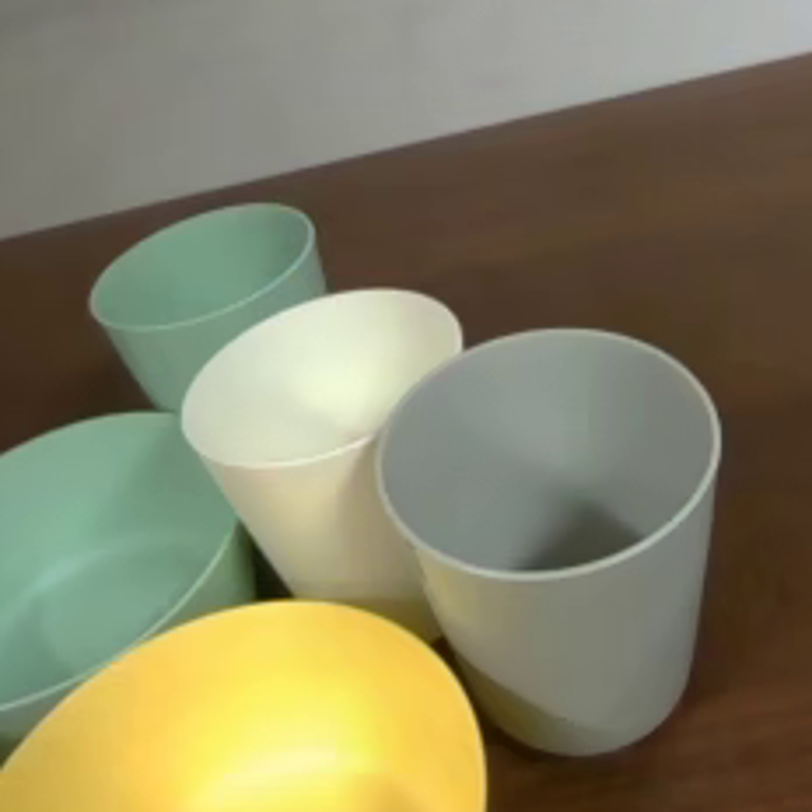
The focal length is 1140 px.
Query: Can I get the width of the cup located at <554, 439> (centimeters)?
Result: 6.8 cm
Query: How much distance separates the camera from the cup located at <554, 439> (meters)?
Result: 0.289 m
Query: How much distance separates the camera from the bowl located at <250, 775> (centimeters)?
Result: 29.0 cm
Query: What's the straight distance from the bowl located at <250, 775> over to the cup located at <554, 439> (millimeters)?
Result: 116 mm
